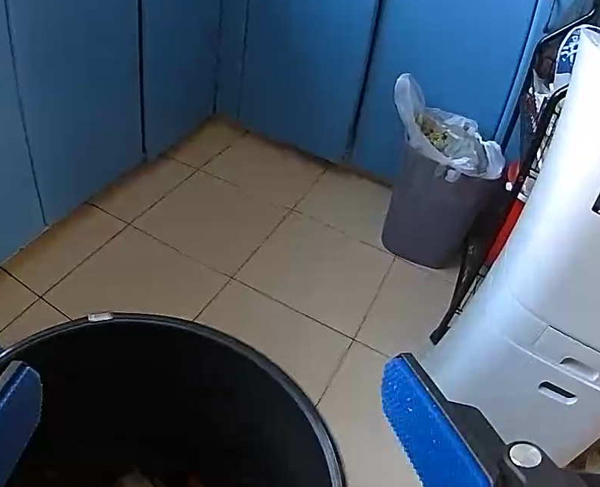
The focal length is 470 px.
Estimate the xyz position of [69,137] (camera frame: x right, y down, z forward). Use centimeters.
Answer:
(-49.6, -23.5, 91.2)

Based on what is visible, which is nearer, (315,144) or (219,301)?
(219,301)

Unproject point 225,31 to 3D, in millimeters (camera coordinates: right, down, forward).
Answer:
(-201, -626, 1266)

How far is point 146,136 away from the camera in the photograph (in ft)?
3.840

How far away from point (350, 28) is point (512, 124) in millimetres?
473

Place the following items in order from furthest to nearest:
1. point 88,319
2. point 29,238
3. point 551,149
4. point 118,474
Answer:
point 29,238 → point 551,149 → point 118,474 → point 88,319

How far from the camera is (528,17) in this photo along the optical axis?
0.918m

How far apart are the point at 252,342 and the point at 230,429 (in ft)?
1.949

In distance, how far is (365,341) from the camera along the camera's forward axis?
96.3cm

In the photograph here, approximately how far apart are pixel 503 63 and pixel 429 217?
0.427 metres

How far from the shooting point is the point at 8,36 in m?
0.647

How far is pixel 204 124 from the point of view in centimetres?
147.2

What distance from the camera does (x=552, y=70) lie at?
89.4 centimetres

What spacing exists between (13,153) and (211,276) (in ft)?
1.639

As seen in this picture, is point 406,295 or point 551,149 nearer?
point 551,149

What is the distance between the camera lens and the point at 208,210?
3.865ft

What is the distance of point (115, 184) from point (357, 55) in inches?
28.87

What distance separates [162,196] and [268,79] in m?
0.470

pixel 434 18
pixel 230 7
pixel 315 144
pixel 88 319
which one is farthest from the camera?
pixel 315 144

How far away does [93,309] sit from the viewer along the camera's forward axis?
88.1cm

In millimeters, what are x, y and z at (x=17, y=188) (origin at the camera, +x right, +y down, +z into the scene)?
(-575, -115, 830)

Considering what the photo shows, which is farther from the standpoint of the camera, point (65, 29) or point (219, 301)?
point (219, 301)

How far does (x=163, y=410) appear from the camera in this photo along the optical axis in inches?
13.01
